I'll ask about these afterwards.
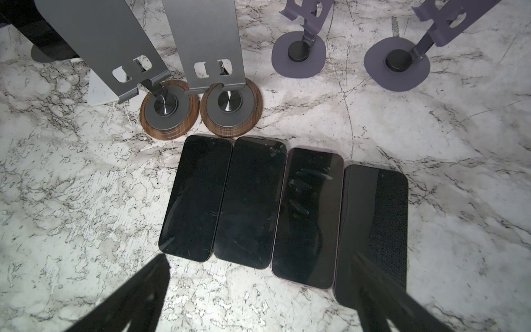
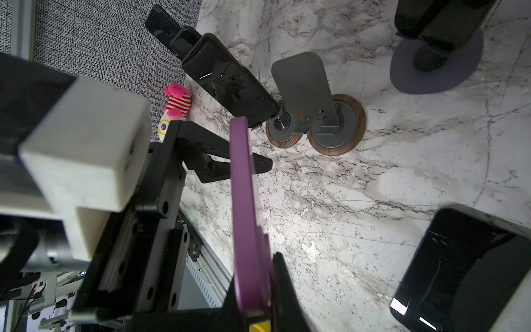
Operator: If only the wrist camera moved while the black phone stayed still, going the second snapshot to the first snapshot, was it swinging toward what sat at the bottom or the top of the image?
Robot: The top.
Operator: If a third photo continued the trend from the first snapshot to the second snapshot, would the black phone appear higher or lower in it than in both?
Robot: Higher.
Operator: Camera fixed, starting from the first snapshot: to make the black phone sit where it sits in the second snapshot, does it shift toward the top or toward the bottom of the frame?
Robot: Toward the top.
